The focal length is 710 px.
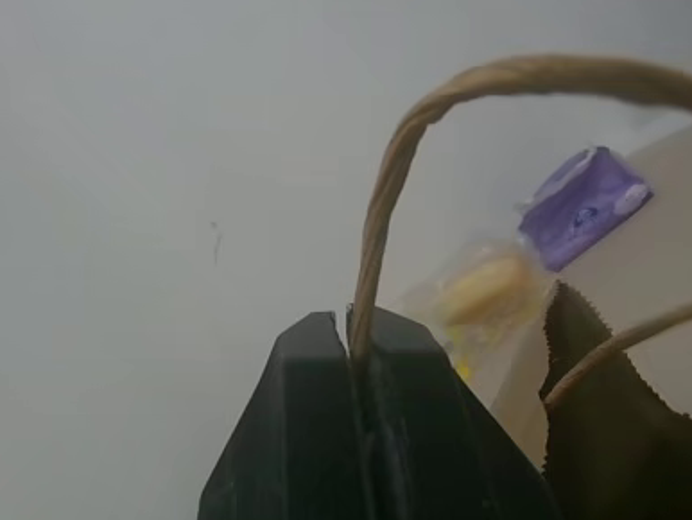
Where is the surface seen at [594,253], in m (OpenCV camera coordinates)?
(0.219, -0.005, 0.652)

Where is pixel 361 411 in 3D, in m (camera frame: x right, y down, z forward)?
(0.001, 0.015, 0.071)

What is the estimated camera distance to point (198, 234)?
0.695 m

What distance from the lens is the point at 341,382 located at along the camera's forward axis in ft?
0.238

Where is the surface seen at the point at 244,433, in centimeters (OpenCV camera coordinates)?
(-1.0, 1.8, 7.1)

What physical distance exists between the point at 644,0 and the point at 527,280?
54.3 cm

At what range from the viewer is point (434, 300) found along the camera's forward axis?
65.7cm

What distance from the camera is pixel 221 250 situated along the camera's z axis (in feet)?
2.286

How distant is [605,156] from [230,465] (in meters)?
0.697

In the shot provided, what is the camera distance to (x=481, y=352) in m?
0.629

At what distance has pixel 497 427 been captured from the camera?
0.069 meters

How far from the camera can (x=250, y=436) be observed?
7.0 cm

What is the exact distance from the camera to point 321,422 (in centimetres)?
6.7

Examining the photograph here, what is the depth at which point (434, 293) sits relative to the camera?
661 mm
